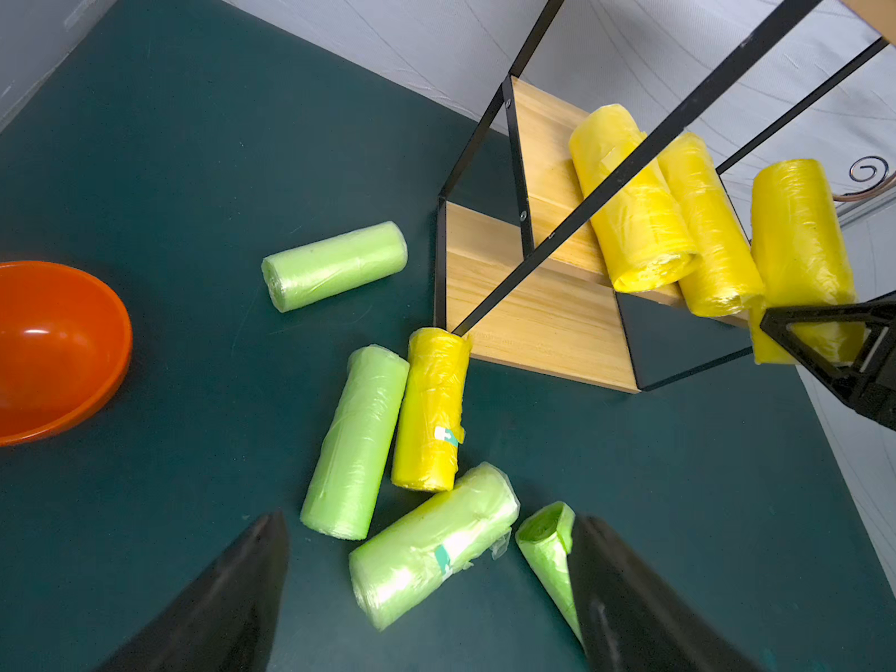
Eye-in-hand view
Say the move that gets the fingers lined up with the outermost yellow roll at (639, 227). I need it in cm.
Answer:
13.8 cm to the right, then 3.0 cm up
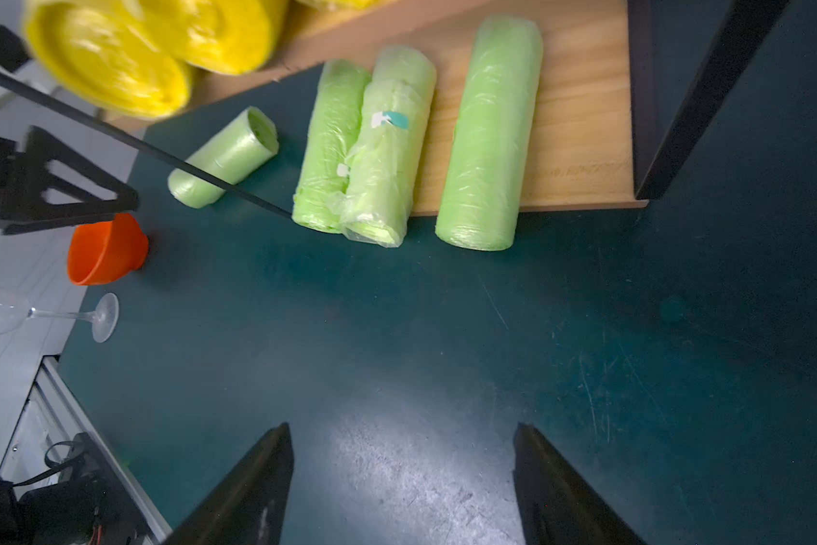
Say the move that gets the fingers lined up with the light green roll at (384, 154). I need it in cm.
Answer:
1.1 cm to the left, then 5.0 cm up
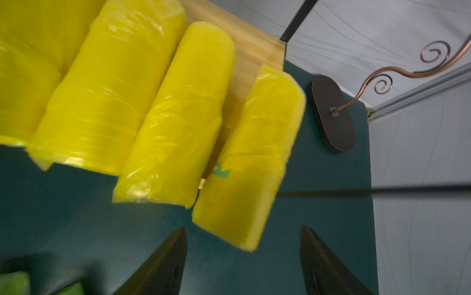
Say the move that gets the fingers lined up with the yellow roll at (172, 148). I need it in cm.
Answer:
5.0 cm to the left, then 3.5 cm up
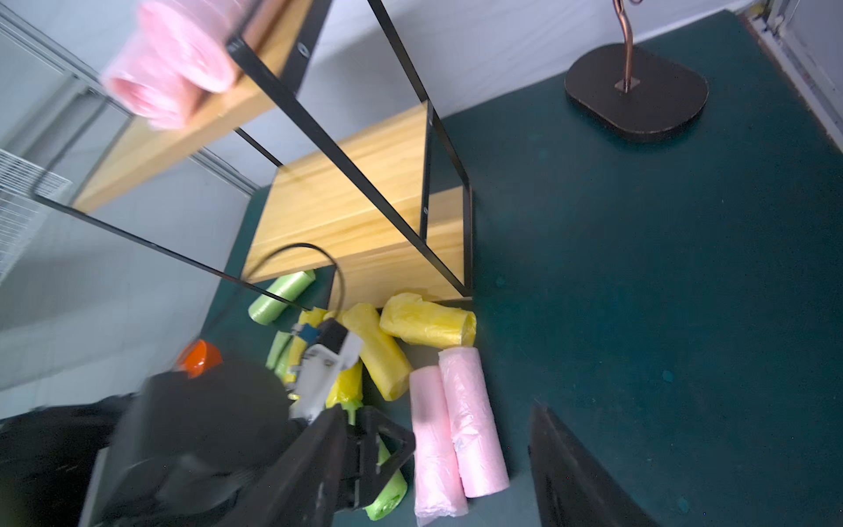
Say the move that gets the fingers lined up with the pink roll at (484, 476). I need it in cm.
Answer:
5.5 cm to the right, then 24.0 cm down
